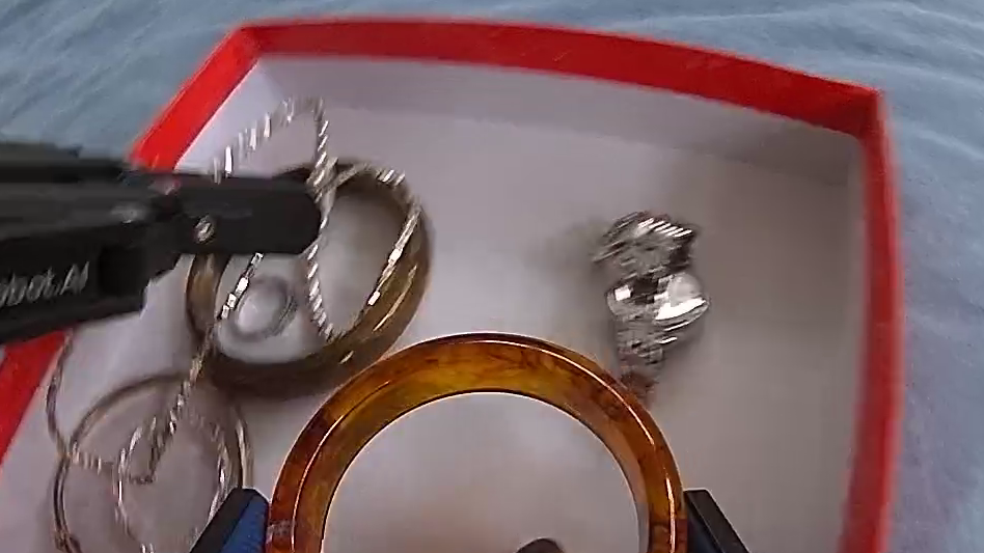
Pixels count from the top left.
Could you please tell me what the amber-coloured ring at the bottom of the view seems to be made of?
It seems to be made of a glossy, translucent material, such as resin or plastic.

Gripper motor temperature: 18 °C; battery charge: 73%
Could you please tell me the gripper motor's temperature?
The gripper motor's temperature is 18 °C.

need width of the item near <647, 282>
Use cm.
2.4 cm

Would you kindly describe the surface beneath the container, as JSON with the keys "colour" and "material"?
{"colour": "light blue", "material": "fabric"}

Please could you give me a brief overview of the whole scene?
A gripper at the bottom of the view is by a glossy amber ring, over an open container with a red rim and a white interior. Inside are other ring-shaped items, a twisted silvery chain and a shiny silver object, and a black robotic part reaches in from the left.

